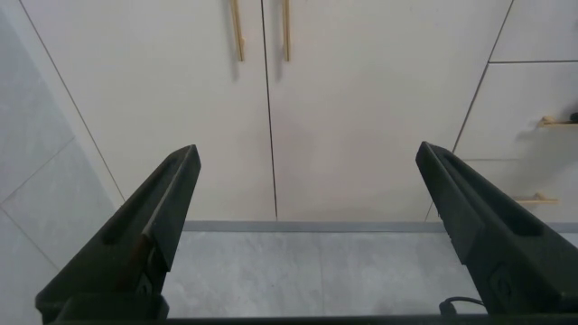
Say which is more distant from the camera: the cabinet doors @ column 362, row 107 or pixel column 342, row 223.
Pixel column 342, row 223.
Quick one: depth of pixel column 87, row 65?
Approximately 55.1 centimetres.
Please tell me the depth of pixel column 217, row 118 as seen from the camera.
Approximately 61.2 centimetres.
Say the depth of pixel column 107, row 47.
Approximately 53.0 centimetres.
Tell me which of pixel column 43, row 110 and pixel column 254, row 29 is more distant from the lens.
Pixel column 43, row 110.
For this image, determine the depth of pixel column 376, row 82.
Approximately 55.6 centimetres.
